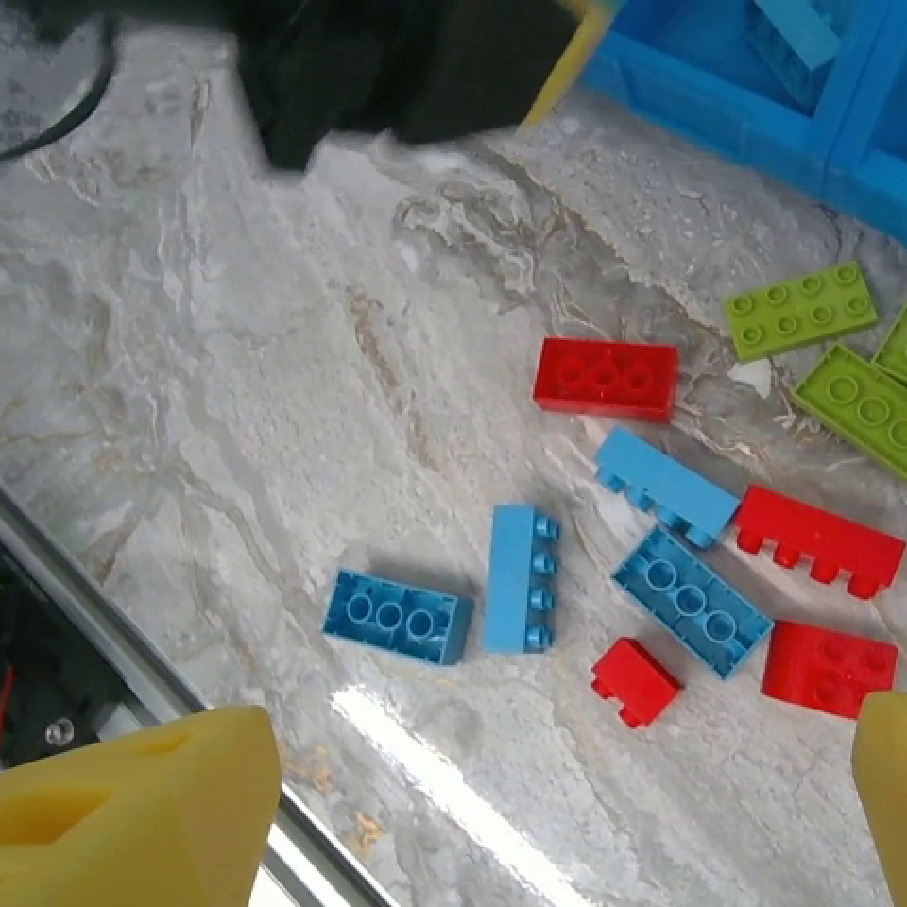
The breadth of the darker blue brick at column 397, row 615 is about 31mm.
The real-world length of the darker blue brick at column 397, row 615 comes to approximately 69mm.
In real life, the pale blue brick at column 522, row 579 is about 62mm long.
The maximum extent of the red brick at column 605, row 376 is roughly 65mm.
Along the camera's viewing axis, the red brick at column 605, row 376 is 346mm out.
